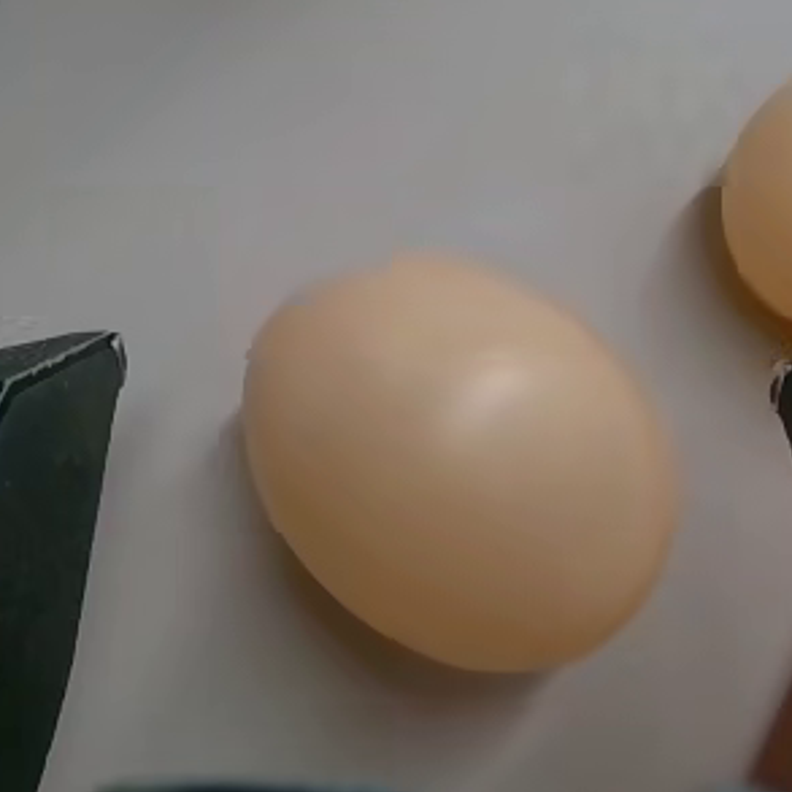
Teleop here, how wide is the egg at (460, 463) so I can set the jaws? A rough figure will do. Reply in plain English.
Maybe 5 cm.
